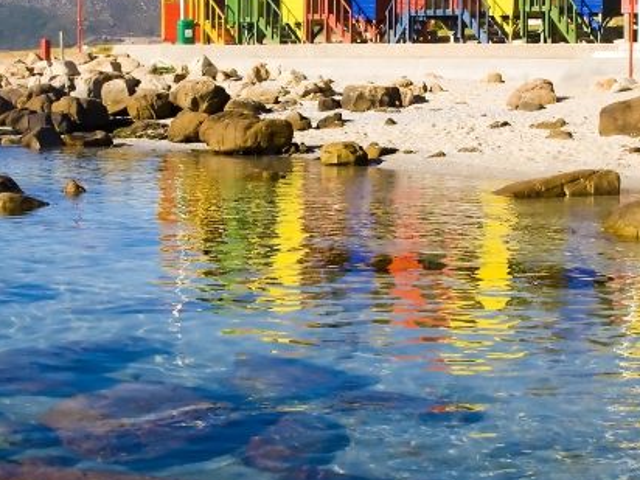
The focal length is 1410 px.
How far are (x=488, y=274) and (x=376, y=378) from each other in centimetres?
449

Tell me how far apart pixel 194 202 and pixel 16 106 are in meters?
19.6

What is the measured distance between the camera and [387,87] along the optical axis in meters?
31.9

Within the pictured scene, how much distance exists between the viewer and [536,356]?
1072cm

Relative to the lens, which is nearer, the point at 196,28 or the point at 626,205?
the point at 626,205

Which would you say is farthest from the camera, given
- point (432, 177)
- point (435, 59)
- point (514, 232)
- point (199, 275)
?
point (435, 59)

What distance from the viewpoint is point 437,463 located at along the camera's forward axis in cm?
810

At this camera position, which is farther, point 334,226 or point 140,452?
point 334,226

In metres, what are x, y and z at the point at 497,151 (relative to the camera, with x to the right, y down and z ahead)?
(3.26, -1.64, 26.25)

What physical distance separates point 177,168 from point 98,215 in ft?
22.0

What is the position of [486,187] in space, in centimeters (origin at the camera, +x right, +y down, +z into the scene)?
(261, -84, 2237)

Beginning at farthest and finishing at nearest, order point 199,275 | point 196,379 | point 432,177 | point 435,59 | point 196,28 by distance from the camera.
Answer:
point 196,28 > point 435,59 > point 432,177 > point 199,275 > point 196,379

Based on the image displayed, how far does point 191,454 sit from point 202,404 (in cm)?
112

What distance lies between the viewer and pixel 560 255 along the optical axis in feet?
50.9

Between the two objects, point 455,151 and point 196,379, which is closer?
point 196,379

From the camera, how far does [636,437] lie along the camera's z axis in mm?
8672

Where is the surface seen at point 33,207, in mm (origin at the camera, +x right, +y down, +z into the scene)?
(-4100, -463, 19875)

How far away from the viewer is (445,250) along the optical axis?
15.8m

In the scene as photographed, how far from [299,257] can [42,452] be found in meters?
7.52

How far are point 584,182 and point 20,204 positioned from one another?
323 inches

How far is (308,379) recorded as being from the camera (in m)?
10.0

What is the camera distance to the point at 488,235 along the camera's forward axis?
55.9ft

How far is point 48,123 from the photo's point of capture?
33466 millimetres
